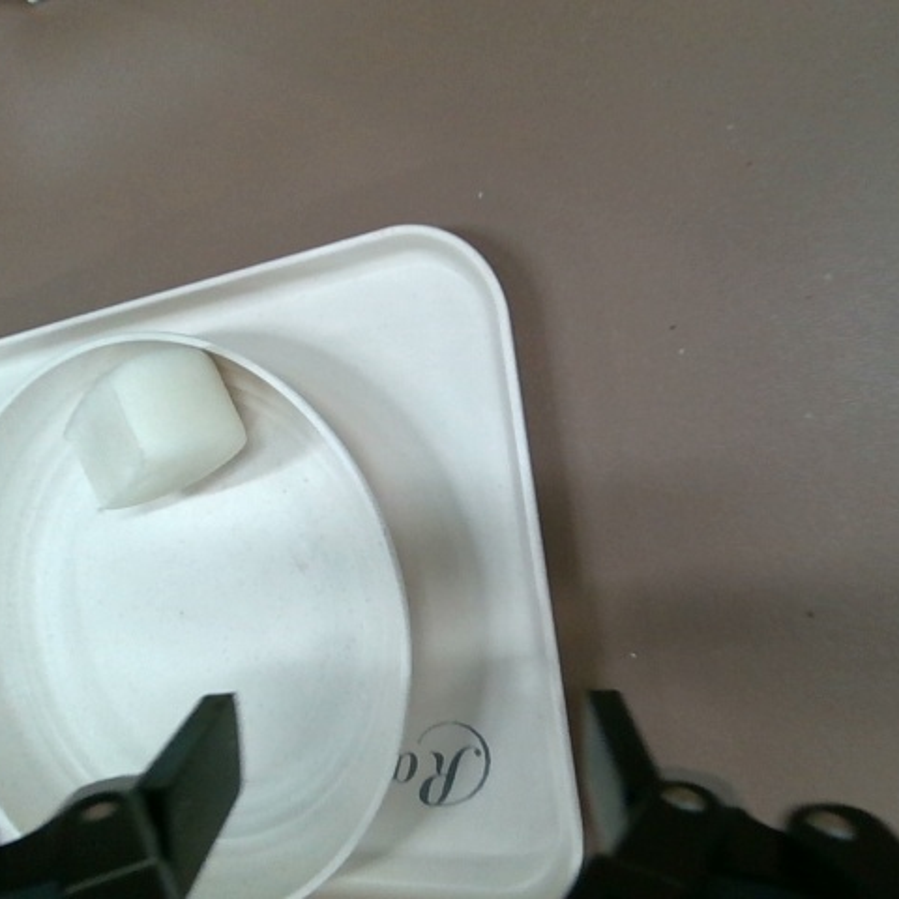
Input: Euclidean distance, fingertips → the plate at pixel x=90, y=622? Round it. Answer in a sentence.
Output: I'd put it at 18 cm.
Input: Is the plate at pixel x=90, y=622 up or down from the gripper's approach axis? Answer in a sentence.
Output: Move the gripper down.
